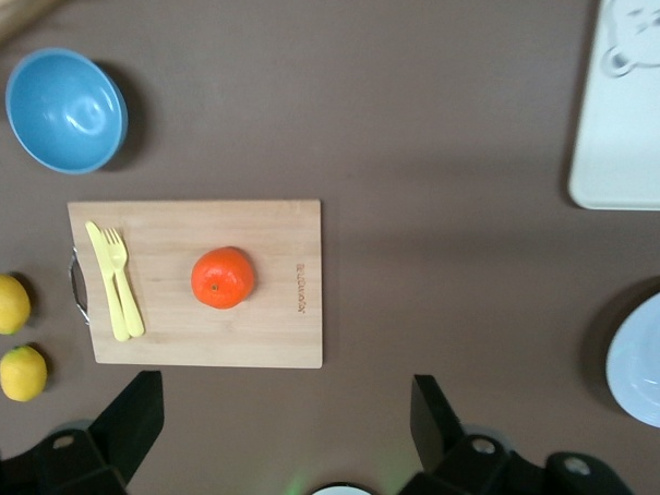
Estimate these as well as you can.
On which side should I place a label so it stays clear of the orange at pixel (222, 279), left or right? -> Right.
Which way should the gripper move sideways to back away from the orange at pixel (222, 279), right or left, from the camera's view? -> Right.
